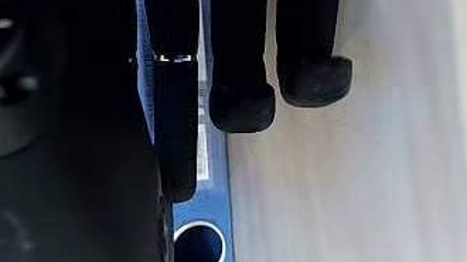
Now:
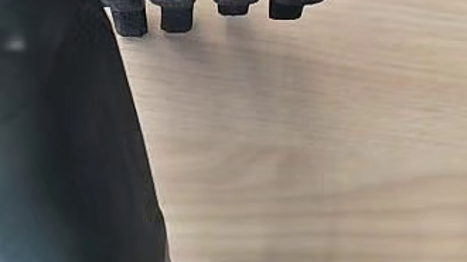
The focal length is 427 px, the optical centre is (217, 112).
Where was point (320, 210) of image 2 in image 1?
out of view
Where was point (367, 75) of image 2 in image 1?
out of view
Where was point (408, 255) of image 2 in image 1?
out of view
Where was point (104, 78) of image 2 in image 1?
on the gripper
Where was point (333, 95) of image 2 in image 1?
out of view
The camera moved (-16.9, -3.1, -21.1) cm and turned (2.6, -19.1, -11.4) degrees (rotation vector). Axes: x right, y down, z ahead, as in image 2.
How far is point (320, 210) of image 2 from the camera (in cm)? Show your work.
In image 1: out of view, so can't triangulate
Estimated depth ≈ 23.0 cm
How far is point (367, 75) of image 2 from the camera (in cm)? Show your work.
In image 1: out of view, so can't triangulate
Estimated depth ≈ 23.7 cm
